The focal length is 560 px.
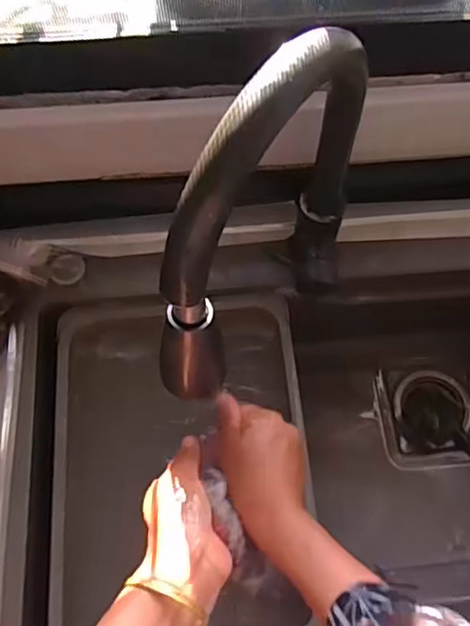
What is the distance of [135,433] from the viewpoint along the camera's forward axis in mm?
578

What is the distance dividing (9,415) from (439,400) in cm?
55.2

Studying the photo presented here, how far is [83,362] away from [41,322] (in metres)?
0.06

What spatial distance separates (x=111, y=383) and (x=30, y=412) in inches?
3.29

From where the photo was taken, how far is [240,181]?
29.2cm

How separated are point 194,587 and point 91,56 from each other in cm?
68.5

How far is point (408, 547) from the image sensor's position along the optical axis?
71.9 cm

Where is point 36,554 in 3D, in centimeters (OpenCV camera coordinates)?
(-18.1, 22.1, 52.6)

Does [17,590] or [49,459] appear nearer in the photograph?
[17,590]

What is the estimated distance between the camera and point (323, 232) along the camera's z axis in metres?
0.56

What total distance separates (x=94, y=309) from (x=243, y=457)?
0.911 ft

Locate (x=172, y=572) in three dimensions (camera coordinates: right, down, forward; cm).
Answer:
(-4.1, 16.9, 37.4)

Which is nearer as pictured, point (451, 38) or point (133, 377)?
point (133, 377)

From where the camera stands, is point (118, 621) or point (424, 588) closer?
point (118, 621)

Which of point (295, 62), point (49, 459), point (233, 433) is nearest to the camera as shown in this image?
point (295, 62)

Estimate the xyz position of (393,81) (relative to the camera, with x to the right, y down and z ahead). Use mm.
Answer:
(150, -219, 526)

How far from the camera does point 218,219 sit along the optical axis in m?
0.30

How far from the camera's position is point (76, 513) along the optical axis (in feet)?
1.79

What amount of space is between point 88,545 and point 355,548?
349 mm

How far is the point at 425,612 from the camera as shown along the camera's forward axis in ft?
1.11

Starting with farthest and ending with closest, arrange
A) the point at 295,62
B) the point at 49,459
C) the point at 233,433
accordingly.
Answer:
the point at 49,459 > the point at 233,433 > the point at 295,62

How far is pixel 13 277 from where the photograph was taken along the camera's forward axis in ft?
1.95

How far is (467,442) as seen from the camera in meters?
0.77
